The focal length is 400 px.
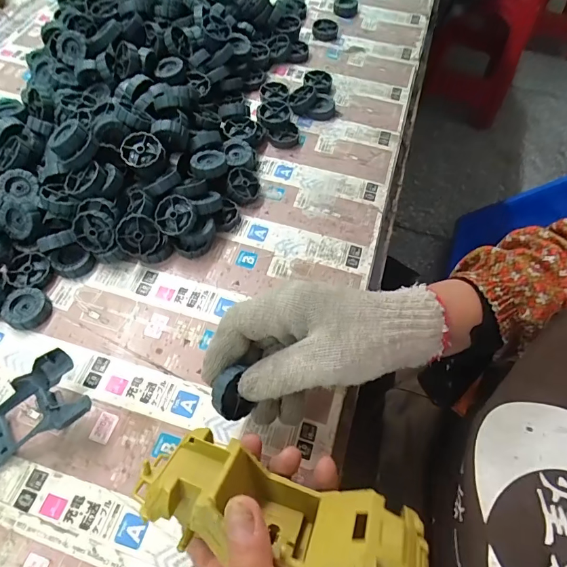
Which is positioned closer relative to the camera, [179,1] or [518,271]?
[518,271]

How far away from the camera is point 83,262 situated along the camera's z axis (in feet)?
1.284

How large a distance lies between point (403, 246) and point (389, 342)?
1.000 metres

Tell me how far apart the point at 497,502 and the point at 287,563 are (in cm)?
14.8

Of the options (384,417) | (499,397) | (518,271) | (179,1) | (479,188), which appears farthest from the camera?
(479,188)

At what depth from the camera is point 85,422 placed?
32.9 cm

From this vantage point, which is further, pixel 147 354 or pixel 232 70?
pixel 232 70

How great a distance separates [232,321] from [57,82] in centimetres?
40.5

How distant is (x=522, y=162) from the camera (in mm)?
1347

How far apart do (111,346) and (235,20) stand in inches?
17.59

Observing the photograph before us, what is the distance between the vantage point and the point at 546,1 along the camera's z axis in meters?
1.459

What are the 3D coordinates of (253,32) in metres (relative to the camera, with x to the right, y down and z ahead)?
(-0.041, -0.346, 0.549)

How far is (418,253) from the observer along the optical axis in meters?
1.192

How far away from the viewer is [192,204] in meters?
0.401

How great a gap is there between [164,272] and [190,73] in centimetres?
26.7

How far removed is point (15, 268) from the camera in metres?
0.396

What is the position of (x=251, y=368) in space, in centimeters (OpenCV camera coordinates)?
(-2.2, 5.9, 27.8)

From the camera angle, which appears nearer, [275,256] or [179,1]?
[275,256]

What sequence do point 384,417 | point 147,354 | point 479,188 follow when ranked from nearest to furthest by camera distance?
point 147,354 < point 384,417 < point 479,188

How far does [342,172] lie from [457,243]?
84.1cm

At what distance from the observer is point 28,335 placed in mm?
365

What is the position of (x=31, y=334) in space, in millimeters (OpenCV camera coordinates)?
(-231, 47, 366)

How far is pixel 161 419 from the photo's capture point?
332 mm
